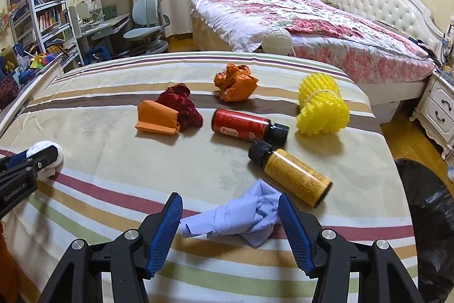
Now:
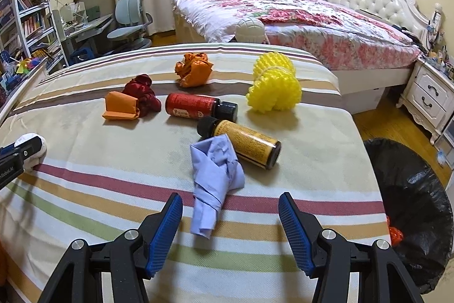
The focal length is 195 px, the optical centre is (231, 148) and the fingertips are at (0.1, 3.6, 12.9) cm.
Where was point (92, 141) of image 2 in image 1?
[125, 155]
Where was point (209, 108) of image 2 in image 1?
[262, 130]
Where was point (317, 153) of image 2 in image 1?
[361, 180]
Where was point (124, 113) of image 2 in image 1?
[162, 126]
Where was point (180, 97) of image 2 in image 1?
[229, 115]
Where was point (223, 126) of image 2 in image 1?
[278, 156]
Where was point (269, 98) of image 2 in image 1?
[319, 122]
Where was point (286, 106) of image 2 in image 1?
[331, 130]
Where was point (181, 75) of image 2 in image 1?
[222, 88]
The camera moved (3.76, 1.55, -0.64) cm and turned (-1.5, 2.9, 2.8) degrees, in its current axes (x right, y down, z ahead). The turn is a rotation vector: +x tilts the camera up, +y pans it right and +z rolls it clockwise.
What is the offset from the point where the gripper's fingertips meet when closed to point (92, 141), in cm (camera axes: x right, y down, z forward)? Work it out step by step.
In image 1: (125, 155)
Lens distortion: too large to triangulate
Depth by eye ≈ 17.5 cm
Right of the camera ≈ -15.2 cm
Down from the camera ≈ -0.7 cm
Offset = (right, down, depth) − fingertips = (-15.2, -0.7, 17.5) − (0.1, 3.6, 12.9) = (-15.3, -4.3, 4.6) cm
Between the fingers? no
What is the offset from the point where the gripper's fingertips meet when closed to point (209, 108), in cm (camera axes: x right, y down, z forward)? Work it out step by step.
In image 1: (262, 130)
Lens distortion: small
Without the rotation = (262, 130) rotated by (1.5, -2.9, -2.8) degrees = (251, 124)
Shift in x = 251 − 209 = 42 px
Pixels from centre = 251 − 231 = 20 px
Depth = (focal length × move right − pixels from centre × move ahead) / shift = (195 × 3.76 − 20 × (-0.64)) / 42 = (733.2 − (-12.8)) / 42 = 746 / 42 = 17.8 cm
Right of the camera = (x − centre x) × depth / focal length = (209 − 231) × 17.8 / 195 = -2.0 cm
Down from the camera = (y − centre y) × depth / focal length = (108 − 148) × 17.8 / 195 = -3.7 cm
Offset = (right, down, depth) − fingertips = (-2.0, -3.7, 17.8) − (0.1, 3.6, 12.9) = (-2.1, -7.3, 4.9) cm
Between the fingers? no
